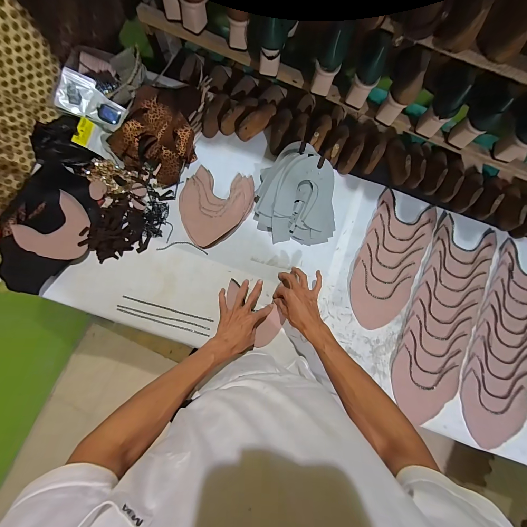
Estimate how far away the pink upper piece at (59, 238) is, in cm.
61.8
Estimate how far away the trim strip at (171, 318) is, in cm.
62.1
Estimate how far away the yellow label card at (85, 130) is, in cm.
60.7
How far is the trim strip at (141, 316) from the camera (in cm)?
61.8
